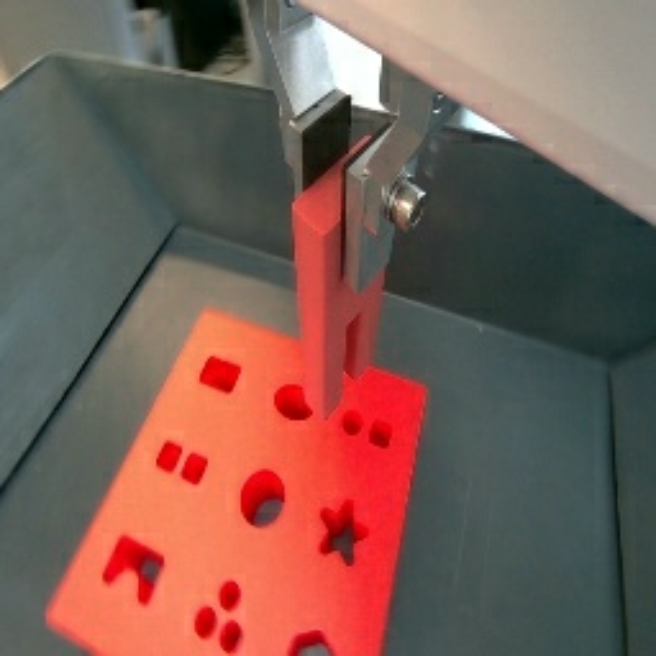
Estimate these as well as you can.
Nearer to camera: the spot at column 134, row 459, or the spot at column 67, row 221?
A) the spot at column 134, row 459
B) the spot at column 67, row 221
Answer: A
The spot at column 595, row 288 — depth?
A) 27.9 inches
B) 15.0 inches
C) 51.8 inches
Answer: B
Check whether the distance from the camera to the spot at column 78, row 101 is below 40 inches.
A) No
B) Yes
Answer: B
